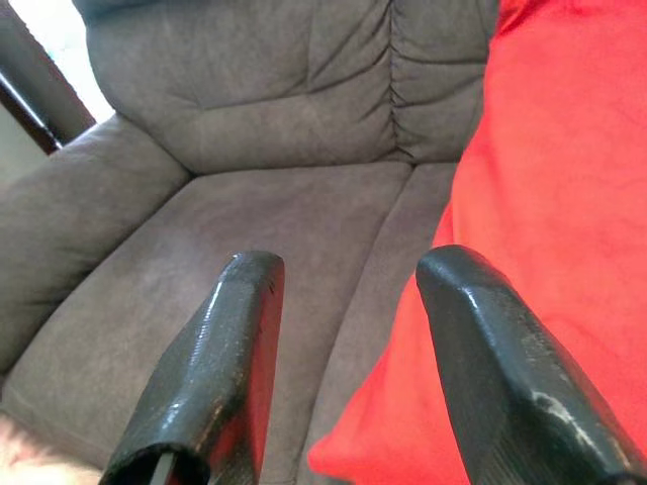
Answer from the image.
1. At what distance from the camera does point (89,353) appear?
Around 0.537 metres.
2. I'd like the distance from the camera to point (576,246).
Around 0.278 metres.
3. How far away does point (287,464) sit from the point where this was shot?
Around 0.383 metres.
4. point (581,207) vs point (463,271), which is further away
Point (581,207).
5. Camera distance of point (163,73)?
Around 0.784 metres.
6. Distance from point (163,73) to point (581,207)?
Around 0.762 metres.
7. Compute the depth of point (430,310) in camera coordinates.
Around 0.100 metres.
